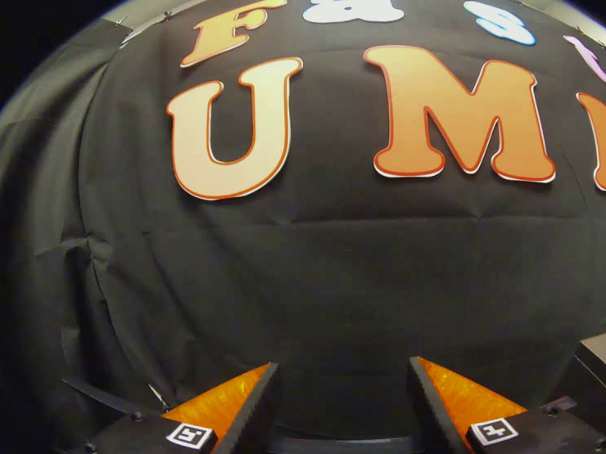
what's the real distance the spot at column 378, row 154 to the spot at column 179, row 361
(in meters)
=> approximately 0.792 m
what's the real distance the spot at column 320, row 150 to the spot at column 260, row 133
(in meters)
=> approximately 0.127 m
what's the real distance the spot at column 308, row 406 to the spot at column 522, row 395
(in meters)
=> approximately 0.587 m
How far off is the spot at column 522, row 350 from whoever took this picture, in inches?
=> approximately 15.1 in
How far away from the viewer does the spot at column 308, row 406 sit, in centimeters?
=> approximately 53.8 cm
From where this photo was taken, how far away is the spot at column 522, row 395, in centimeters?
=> approximately 37.9 cm
